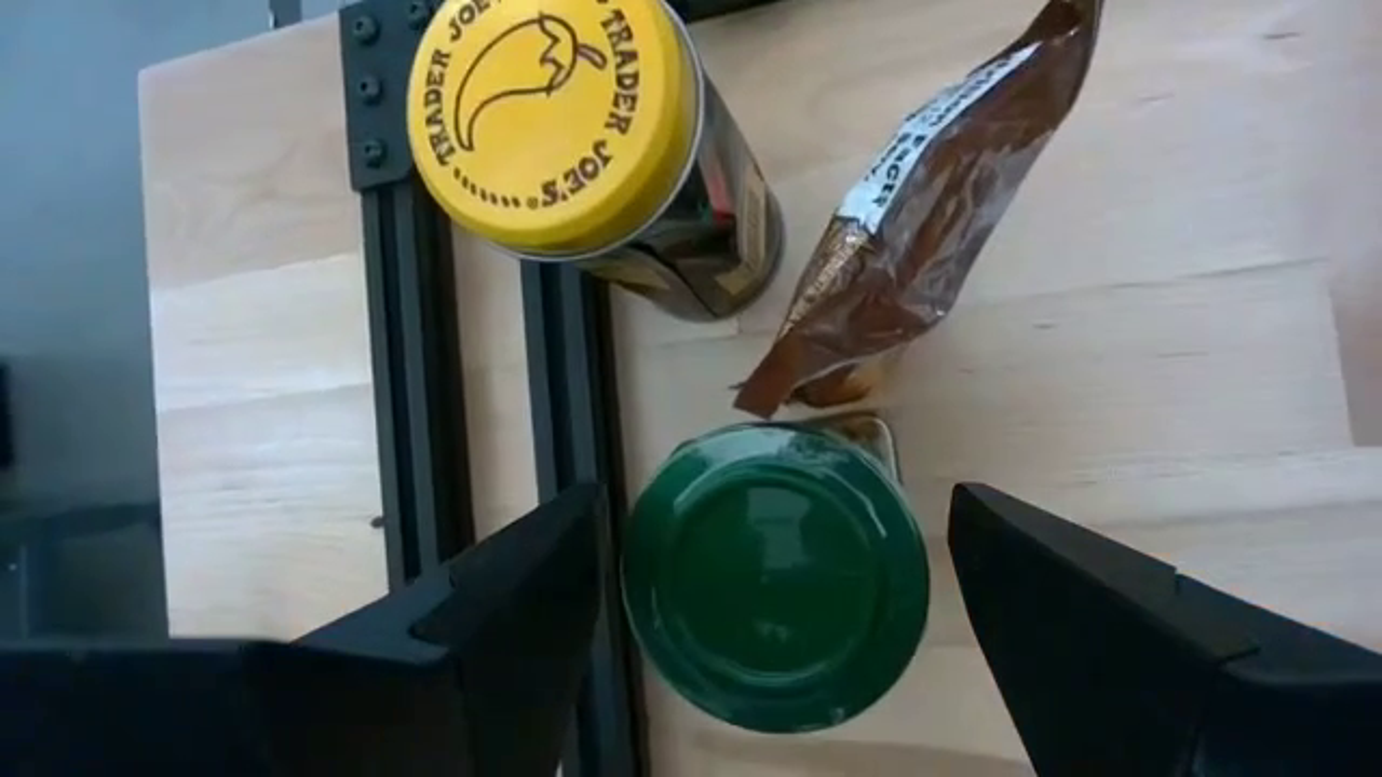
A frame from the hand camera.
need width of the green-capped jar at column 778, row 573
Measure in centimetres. About 4.4cm, judging by the image.
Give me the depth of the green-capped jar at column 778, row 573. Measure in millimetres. Roughly 98mm.
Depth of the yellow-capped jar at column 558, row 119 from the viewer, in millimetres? Looks like 108mm.
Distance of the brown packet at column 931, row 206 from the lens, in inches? 3.9in from the camera.
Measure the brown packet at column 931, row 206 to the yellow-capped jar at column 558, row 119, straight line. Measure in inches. ~2.3in
